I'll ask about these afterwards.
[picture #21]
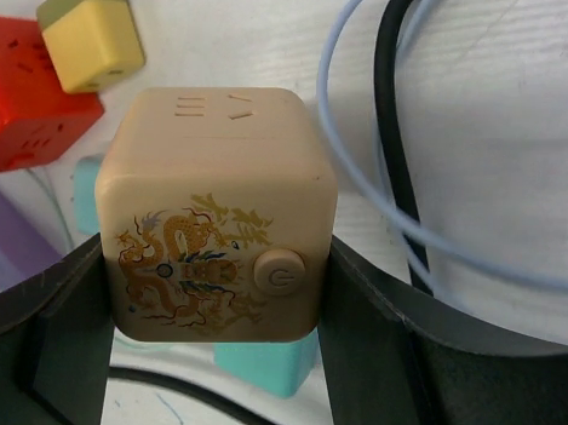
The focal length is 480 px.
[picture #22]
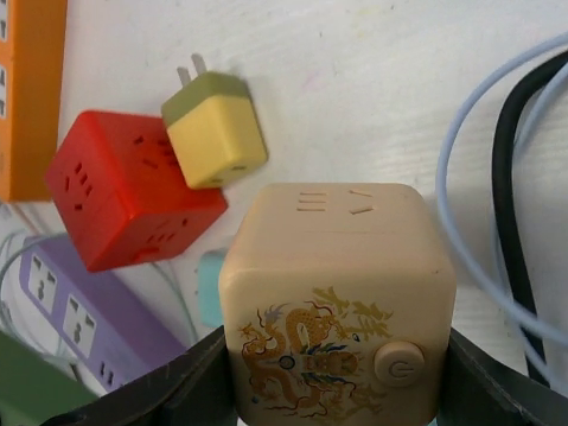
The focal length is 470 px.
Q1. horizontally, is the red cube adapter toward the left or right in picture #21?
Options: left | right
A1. left

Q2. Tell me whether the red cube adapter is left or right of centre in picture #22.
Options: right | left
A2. left

